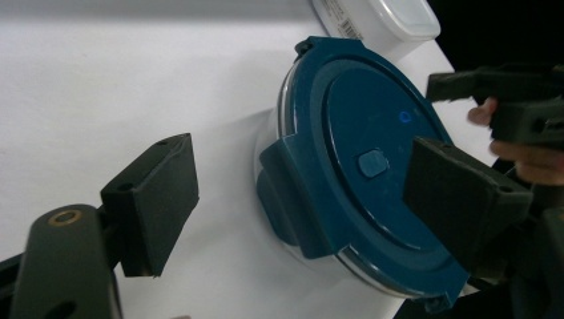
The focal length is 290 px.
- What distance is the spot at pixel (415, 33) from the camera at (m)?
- Close to 0.266 m.
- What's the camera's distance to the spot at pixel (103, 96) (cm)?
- It's about 15.0 cm away.
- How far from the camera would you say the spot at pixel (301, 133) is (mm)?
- Around 127 mm.
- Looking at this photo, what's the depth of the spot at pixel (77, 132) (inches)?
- It's 5.4 in away.
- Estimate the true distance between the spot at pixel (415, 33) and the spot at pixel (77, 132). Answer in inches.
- They're about 10.9 in apart.
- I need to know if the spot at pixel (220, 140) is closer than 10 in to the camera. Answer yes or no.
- yes
